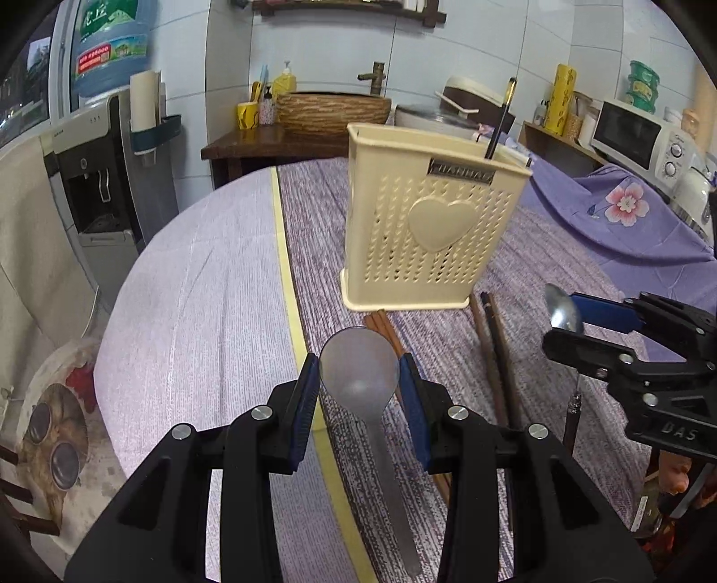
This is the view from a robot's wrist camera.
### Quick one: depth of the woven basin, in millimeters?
652 mm

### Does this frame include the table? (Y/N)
Y

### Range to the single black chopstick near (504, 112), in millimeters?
199 mm

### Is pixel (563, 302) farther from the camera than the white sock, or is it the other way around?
I can't tell, because I don't see any white sock.

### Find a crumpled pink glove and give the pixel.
The camera can't see the crumpled pink glove from here.

